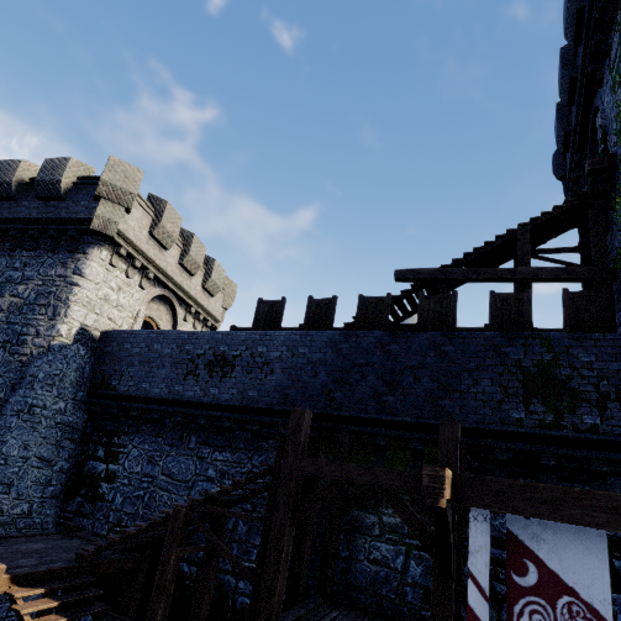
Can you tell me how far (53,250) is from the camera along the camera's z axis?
16.4 m

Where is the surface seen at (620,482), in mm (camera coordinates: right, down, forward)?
(6929, 3855, 8376)

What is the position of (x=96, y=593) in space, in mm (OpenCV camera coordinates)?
(-4670, 6213, 8291)

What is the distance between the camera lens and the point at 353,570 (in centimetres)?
961

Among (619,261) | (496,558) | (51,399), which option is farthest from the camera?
(51,399)

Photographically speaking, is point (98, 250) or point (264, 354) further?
point (98, 250)

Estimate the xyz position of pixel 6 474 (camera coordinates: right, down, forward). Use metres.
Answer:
(-9.48, 5.18, 12.21)

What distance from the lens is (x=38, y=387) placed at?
1369 cm

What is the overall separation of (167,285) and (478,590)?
60.8 ft

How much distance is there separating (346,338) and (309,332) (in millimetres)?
1278

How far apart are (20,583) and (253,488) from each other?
4847 mm

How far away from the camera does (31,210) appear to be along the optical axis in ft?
56.0

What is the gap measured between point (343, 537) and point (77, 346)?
11835 millimetres

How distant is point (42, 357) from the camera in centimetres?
1436

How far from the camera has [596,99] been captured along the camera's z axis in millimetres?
13958

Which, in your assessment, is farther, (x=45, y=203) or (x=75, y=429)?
(x=45, y=203)

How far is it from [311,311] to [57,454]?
10142mm

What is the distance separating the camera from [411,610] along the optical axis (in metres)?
8.79

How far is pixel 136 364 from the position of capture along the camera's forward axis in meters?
14.8

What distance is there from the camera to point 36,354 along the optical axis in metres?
14.6

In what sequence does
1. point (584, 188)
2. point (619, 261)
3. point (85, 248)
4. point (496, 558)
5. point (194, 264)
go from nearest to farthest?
point (496, 558)
point (619, 261)
point (85, 248)
point (584, 188)
point (194, 264)

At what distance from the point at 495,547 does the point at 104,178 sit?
17.9 metres

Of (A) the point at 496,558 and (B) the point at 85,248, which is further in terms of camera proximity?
(B) the point at 85,248
